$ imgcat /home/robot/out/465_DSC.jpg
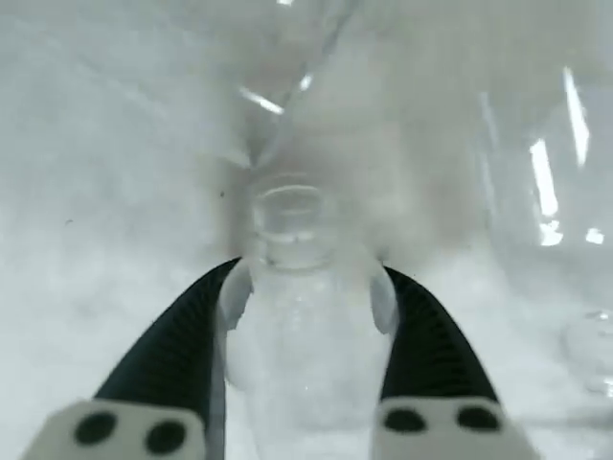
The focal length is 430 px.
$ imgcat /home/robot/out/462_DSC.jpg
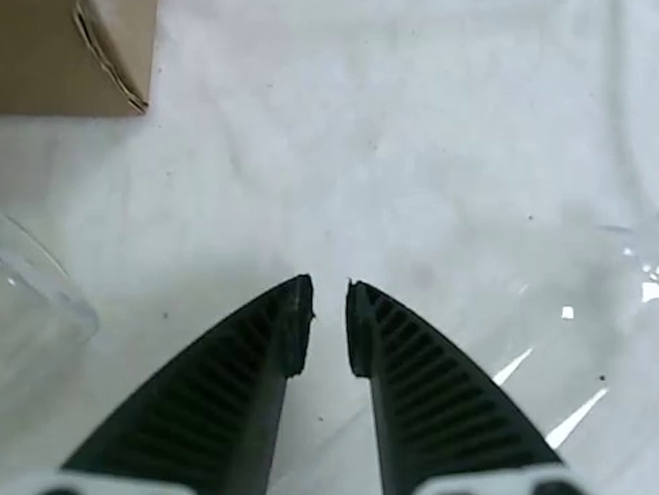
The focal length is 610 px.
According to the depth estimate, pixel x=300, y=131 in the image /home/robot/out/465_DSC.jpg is 12.2 cm from the camera.
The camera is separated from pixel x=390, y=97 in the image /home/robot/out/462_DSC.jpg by 21.2 cm.
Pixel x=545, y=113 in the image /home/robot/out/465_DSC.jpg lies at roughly 11.9 cm from the camera.
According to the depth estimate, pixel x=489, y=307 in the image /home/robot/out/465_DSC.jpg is 14.8 cm from the camera.
